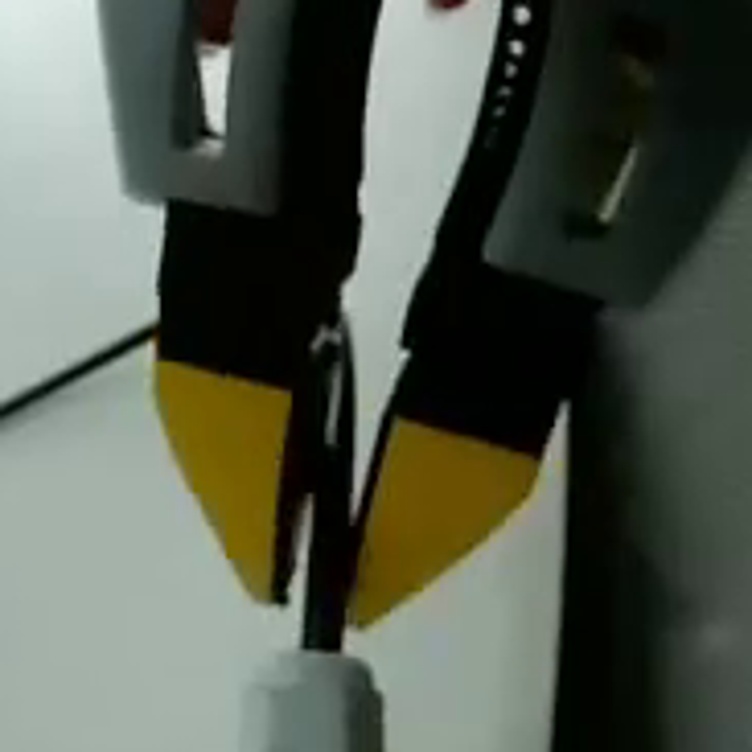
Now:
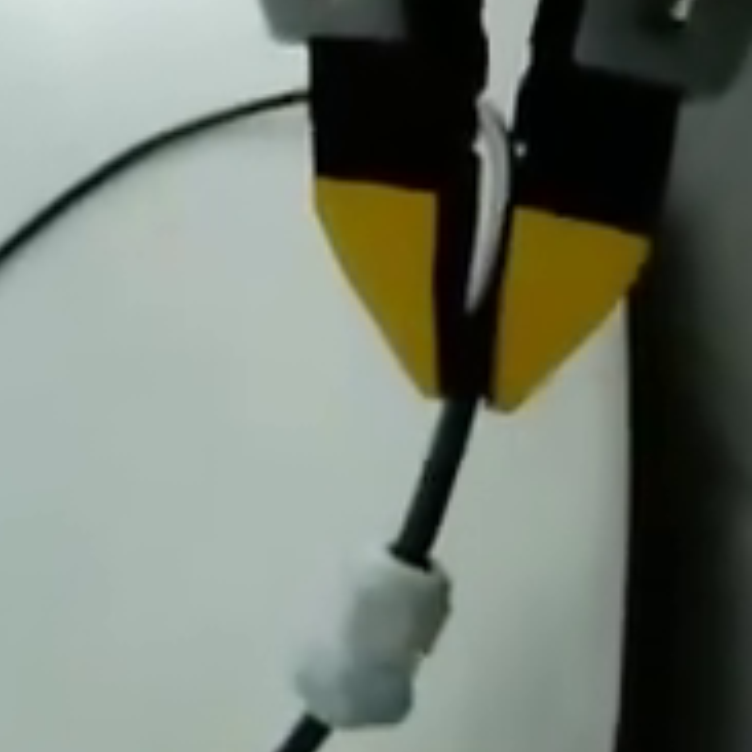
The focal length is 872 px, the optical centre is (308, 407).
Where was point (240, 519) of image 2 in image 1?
[181, 625]
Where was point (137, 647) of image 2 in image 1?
[77, 742]
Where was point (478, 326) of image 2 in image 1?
moved
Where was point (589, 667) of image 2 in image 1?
out of view
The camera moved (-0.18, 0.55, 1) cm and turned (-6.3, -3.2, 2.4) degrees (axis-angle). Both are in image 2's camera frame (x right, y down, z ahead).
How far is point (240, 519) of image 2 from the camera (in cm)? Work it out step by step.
Match in image 1: (181, 625)
Lens distortion: small
Without the rotation = (181, 625) rotated by (6.3, 3.2, -2.4) degrees = (240, 528)
Disparity in y = 528 − 519 = 9 px, too small to triangulate
Depth by eye ≈ 23.6 cm
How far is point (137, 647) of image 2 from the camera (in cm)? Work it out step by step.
Match in image 1: (77, 742)
Lens distortion: too large to triangulate
Depth by eye ≈ 22.6 cm
